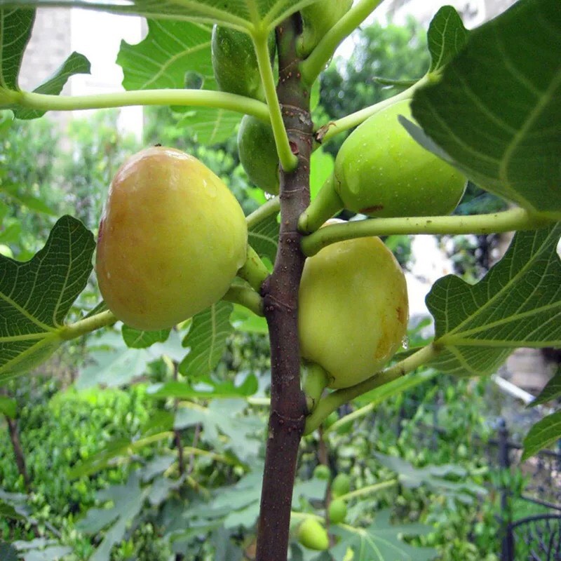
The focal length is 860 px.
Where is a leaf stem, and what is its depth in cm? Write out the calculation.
Pixel: (142, 99)
Edges: (14, 99), (266, 106)
Size in pixels = √((266 - 14)² + (106 - 99)²) = 252 px
Physical size ≈ 8.3 cm
Depth = focal length × physical size / size in pixels = 860 × 8.3 / 252 = 28.3 cm
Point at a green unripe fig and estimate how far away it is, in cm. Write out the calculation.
Pixel: (167, 239)
Edges: (152, 329), (183, 152)
Size in pixels = √((183 - 152)² + (329 - 152)²) = 180 px
Physical size ≈ 5.5 cm
Depth = focal length × physical size / size in pixels = 860 × 5.5 / 180 = 26.3 cm
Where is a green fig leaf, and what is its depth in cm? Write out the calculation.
Pixel: (167, 57)
Edges: (122, 67), (210, 46)
Size in pixels = √((210 - 122)² + (67 - 46)²) = 90 px
Physical size ≈ 4.0 cm
Depth = focal length × physical size / size in pixels = 860 × 4.0 / 90 = 38.2 cm
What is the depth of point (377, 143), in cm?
27.2
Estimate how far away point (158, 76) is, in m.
0.39
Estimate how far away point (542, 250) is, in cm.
29.2
